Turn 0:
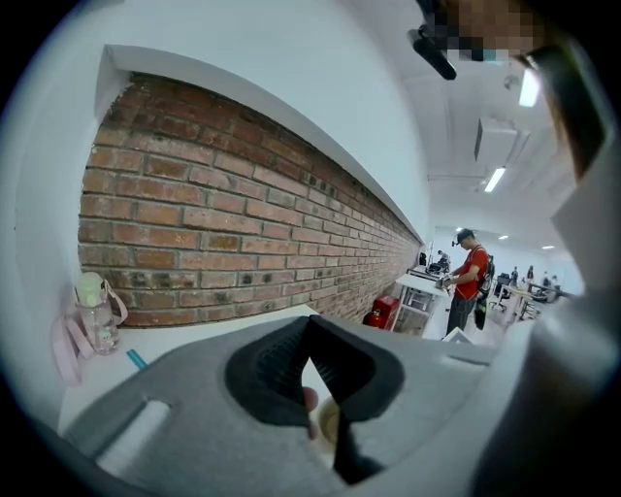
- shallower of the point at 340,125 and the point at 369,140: point at 340,125
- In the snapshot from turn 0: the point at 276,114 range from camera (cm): 32.9
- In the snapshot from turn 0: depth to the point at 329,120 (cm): 38.3
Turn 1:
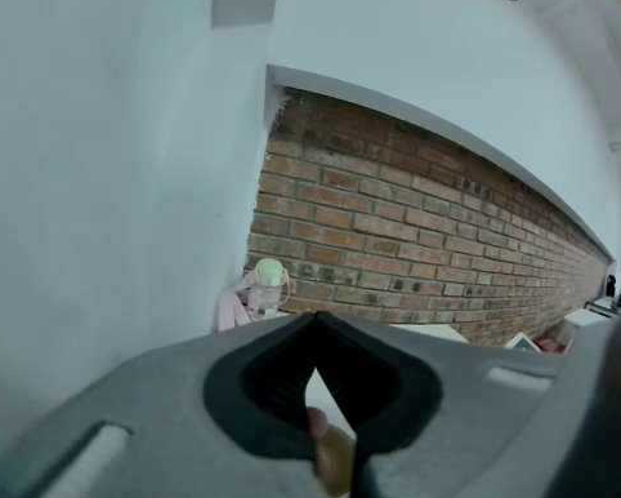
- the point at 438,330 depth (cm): 64.7
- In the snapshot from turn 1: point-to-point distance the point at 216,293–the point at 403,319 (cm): 62.8
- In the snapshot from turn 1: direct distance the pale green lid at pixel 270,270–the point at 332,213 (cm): 24.3
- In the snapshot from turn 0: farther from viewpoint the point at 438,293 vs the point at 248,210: point at 438,293
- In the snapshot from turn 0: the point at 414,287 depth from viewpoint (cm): 132.4
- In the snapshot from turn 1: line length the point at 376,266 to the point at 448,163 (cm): 45.6
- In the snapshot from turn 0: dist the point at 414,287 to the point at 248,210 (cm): 167.9
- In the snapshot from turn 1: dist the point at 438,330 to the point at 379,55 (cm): 92.1
